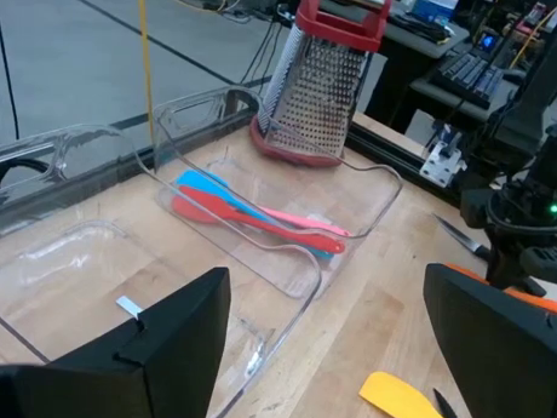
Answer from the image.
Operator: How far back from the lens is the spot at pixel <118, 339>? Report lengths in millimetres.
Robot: approximately 66mm
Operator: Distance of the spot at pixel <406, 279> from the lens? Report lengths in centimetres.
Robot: approximately 47.4cm
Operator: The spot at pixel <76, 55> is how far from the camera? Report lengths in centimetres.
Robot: approximately 265.4cm
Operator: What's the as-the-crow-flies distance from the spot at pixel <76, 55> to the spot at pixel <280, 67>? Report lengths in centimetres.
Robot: approximately 262.8cm
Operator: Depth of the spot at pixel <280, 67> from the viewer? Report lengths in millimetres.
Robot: approximately 561mm
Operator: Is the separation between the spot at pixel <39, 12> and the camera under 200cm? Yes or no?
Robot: no
